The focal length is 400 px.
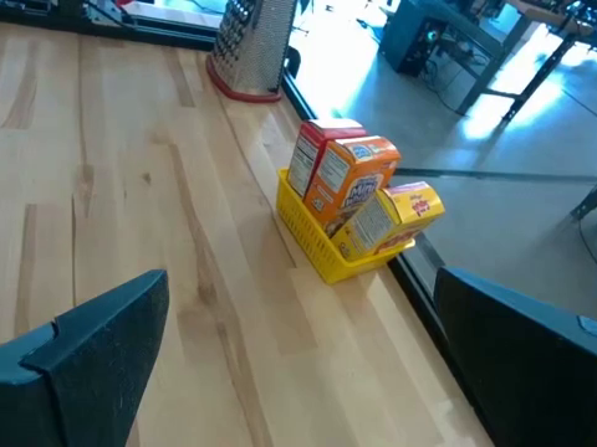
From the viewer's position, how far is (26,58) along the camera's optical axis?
0.565 m

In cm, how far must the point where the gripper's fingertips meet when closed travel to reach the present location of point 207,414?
26.7

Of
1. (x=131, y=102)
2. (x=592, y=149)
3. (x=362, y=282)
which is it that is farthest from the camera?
(x=592, y=149)

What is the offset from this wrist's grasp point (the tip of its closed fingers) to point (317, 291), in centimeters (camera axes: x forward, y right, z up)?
(34.3, 1.7, -5.7)

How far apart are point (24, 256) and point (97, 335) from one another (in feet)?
1.198

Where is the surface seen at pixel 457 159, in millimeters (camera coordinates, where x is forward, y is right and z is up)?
(2690, 1024, 417)

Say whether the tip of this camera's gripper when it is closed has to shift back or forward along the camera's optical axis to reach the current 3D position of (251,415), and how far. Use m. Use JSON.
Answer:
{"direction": "forward", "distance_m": 0.227}

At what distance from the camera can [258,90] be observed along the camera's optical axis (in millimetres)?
685

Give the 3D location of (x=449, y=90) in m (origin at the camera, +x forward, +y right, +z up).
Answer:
(3.343, 1.218, 1.084)

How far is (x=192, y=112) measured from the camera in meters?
0.610

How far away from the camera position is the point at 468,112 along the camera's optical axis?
3.303 metres

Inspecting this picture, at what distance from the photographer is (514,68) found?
12.103 feet

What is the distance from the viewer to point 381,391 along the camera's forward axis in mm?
395

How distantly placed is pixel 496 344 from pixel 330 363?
12.97 inches

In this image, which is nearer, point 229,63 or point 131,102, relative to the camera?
point 131,102

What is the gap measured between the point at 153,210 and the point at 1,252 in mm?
152

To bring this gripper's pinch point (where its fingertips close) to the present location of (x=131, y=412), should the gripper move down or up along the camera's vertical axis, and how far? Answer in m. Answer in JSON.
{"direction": "down", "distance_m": 0.023}

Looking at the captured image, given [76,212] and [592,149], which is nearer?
[76,212]

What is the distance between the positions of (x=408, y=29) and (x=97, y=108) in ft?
10.727

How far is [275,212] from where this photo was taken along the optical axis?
0.517 metres

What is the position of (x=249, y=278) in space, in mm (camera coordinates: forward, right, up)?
(433, -53, -59)

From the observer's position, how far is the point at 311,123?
44.9 cm

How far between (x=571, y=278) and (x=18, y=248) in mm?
2494

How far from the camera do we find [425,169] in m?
2.472

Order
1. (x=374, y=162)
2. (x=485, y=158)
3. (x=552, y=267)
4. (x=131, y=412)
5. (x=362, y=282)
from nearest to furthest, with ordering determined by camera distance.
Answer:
(x=131, y=412), (x=374, y=162), (x=362, y=282), (x=552, y=267), (x=485, y=158)

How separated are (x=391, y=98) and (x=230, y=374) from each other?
2981mm

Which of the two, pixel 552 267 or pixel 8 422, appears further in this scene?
pixel 552 267
